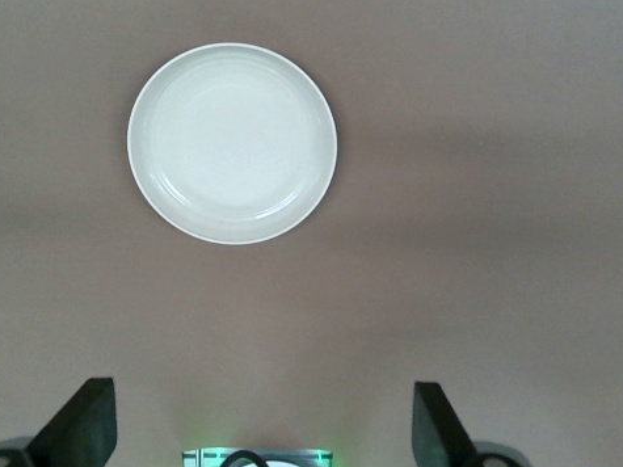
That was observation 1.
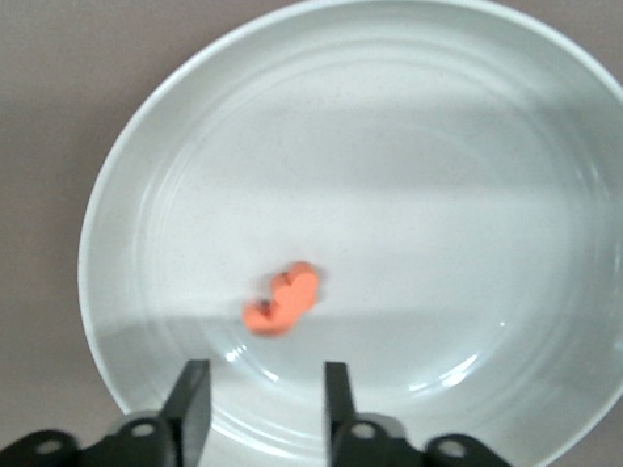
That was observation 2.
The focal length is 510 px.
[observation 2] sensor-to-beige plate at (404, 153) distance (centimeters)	17
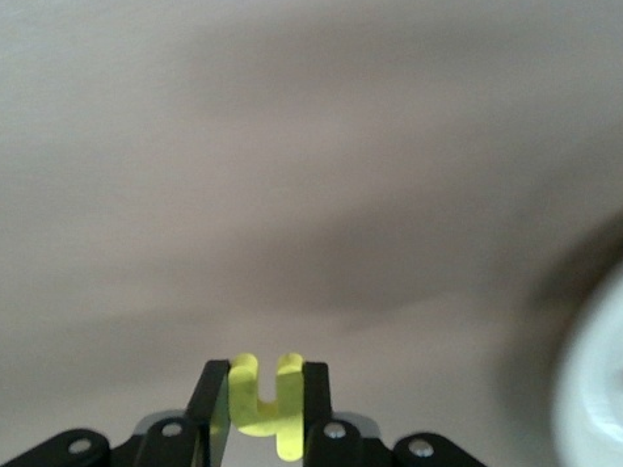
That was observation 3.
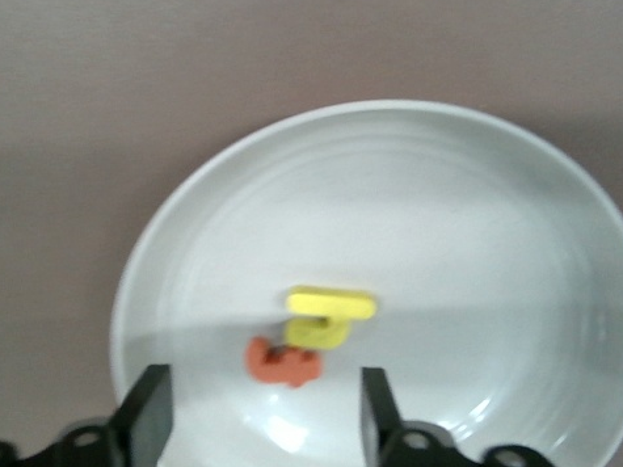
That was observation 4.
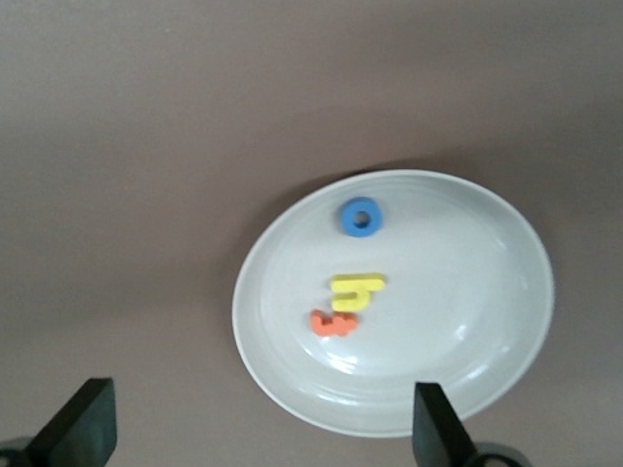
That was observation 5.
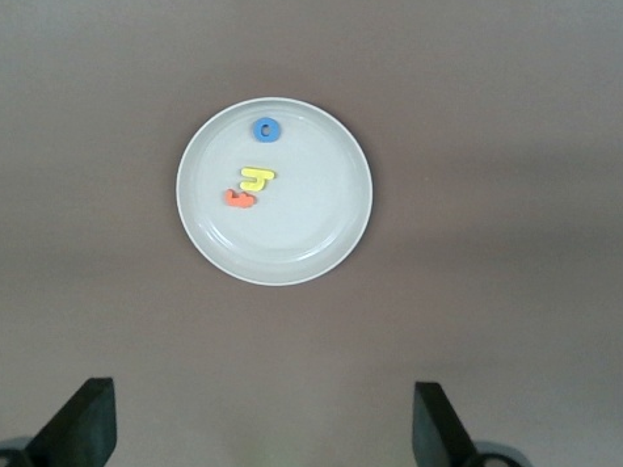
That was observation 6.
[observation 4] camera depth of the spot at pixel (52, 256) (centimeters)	21
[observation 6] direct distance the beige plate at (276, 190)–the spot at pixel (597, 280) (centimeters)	37
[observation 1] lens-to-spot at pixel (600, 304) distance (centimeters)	62
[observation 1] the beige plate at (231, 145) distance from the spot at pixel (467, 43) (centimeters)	25
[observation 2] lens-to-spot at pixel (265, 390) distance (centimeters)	20
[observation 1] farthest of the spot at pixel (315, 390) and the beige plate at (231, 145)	spot at pixel (315, 390)
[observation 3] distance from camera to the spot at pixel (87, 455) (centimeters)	11
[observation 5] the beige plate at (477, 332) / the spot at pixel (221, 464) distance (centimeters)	23
